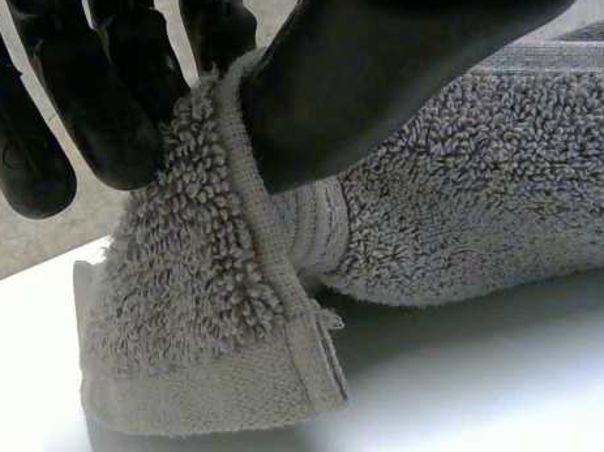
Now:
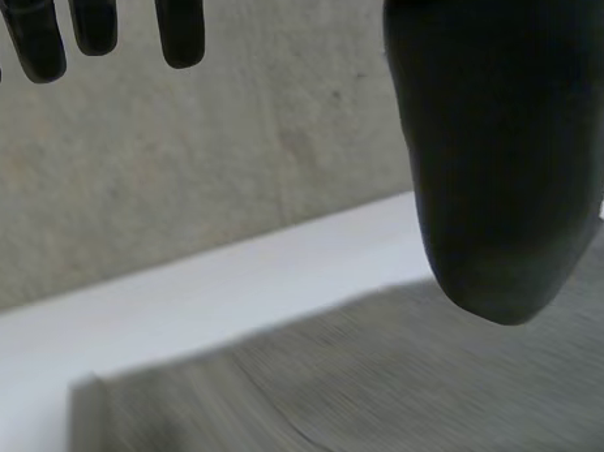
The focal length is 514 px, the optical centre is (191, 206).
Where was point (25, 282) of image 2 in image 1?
[25, 243]
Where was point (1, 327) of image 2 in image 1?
[5, 288]
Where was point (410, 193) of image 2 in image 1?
hidden
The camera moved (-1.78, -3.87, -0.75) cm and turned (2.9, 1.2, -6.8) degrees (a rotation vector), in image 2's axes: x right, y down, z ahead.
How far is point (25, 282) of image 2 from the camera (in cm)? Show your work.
In image 1: (25, 243)
Lens distortion: small
Corrected for the turn = (25, 243) rotated by (-2.9, -1.2, 6.8) degrees = (8, 249)
Disparity in y = 249 - 282 = -33 px
Pixels from centre = 249 - 206 = 43 px
Depth = (focal length × move down - pixels from centre × move ahead) / disparity = (514 × (-3.87) - 43 × (-0.75)) / (-33) = (-1989.18 - (-32.25)) / (-33) = -1956.93 / (-33) = 59.3 cm
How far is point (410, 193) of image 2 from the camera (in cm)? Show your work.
In image 1: hidden, so can't triangulate
Depth by eye ≈ 68.7 cm
